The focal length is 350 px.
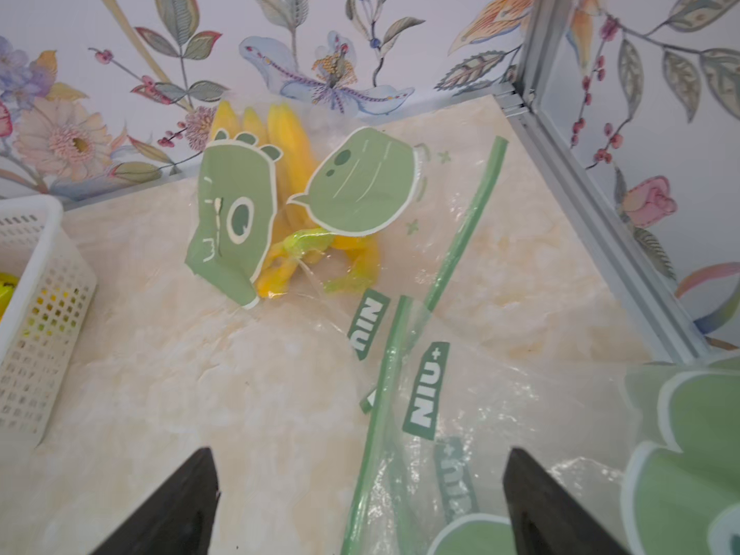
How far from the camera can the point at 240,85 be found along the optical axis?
0.451 m

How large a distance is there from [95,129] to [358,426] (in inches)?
19.20

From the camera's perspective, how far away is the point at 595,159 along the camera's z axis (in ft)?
1.489

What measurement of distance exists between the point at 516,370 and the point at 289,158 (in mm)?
298

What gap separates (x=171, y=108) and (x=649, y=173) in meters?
0.580

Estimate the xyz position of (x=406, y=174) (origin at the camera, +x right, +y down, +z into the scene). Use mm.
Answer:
(30, -81, 293)

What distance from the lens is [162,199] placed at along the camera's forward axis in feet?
1.618

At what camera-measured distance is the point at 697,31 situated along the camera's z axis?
300 millimetres

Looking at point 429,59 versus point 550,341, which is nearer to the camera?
point 550,341

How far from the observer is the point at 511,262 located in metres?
0.381

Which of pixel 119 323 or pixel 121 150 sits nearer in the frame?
pixel 119 323

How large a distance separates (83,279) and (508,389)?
486mm

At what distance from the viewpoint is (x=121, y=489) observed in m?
0.323

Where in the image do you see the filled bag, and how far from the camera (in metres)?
(230, 219), 0.355 metres

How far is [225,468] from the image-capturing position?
320 mm

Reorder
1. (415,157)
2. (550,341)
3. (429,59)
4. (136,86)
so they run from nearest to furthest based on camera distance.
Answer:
1. (415,157)
2. (550,341)
3. (136,86)
4. (429,59)

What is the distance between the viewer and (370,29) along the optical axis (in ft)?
1.425

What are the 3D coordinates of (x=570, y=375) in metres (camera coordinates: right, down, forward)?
(0.182, 0.083, 0.320)
